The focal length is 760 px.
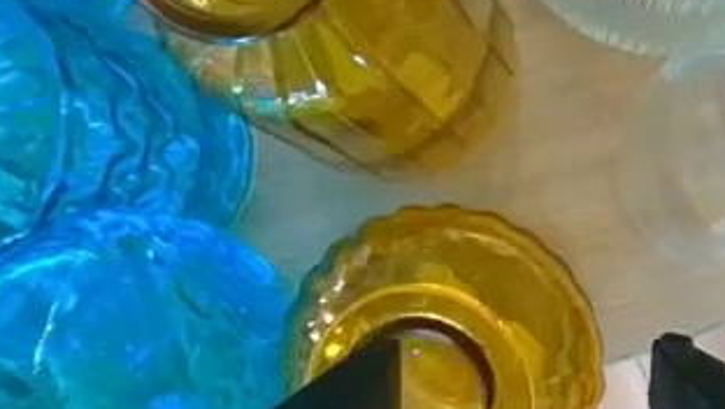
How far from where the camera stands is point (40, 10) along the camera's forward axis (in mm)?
152

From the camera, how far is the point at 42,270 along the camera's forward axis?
5.10 inches

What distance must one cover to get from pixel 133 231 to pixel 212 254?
20 millimetres

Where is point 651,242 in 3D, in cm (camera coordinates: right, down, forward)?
(7.7, 1.0, 19.3)

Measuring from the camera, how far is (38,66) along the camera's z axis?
14.4 centimetres

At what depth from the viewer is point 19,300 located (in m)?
0.124

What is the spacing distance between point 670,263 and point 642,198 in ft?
0.062

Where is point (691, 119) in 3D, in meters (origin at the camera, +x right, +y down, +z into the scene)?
(0.087, -0.023, 0.192)

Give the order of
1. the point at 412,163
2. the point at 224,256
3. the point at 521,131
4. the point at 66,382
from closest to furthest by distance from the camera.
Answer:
the point at 66,382 → the point at 224,256 → the point at 412,163 → the point at 521,131

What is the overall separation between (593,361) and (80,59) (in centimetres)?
11.2

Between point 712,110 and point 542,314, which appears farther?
point 712,110

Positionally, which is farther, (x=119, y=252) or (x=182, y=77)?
(x=182, y=77)

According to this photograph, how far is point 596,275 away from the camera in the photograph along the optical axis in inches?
7.71

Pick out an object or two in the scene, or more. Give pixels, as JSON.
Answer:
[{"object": "ribbed yellow glass vase", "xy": [449, 366]}]

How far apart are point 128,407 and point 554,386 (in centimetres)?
6.8

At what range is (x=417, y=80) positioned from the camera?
0.444ft

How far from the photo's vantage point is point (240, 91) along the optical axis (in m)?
0.125

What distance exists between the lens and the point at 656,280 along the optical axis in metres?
0.192
